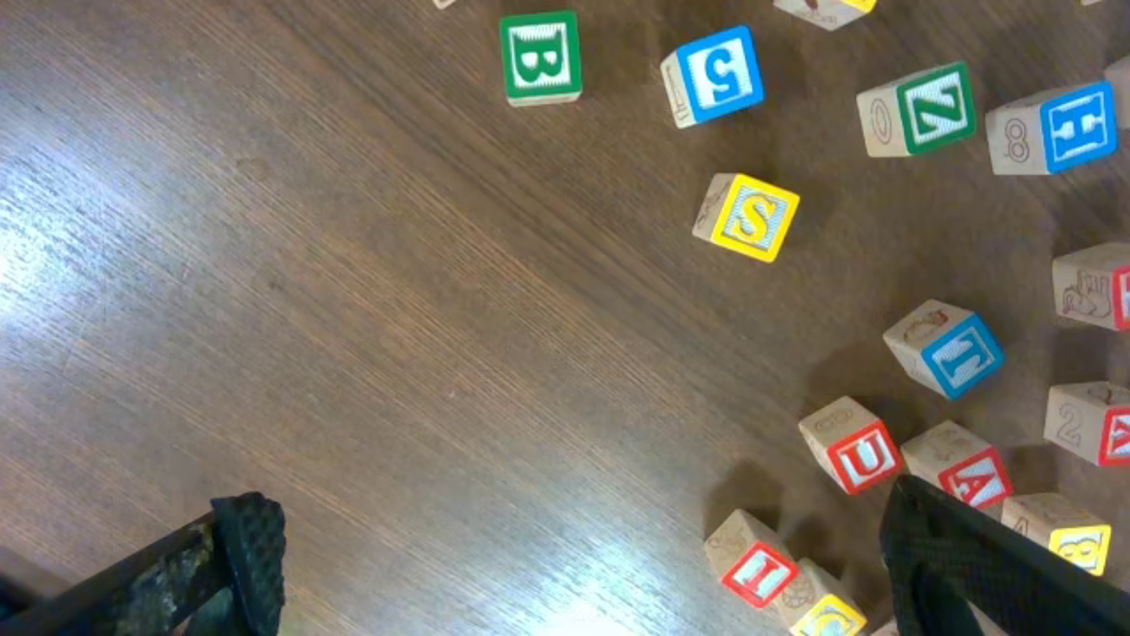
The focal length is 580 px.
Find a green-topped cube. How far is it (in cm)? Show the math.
Pixel: (542, 34)
Opposite edges: (504, 62), (580, 55)
Span in pixels = √((580 − 504)² + (62 − 55)²) = 76 px
Actual span ≈ 2.9 cm
Depth = focal length × actual span ÷ span in pixels = 580 × 2.9 ÷ 76 = 22.1 cm
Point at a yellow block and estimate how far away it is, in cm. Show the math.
Pixel: (754, 219)
Opposite edges: (741, 252), (768, 185)
Span in pixels = √((768 − 741)² + (252 − 185)²) = 72 px
Actual span ≈ 3.0 cm
Depth = focal length × actual span ÷ span in pixels = 580 × 3.0 ÷ 72 = 24.2 cm
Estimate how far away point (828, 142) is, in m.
0.26
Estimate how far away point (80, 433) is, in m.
0.28
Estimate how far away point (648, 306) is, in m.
0.28
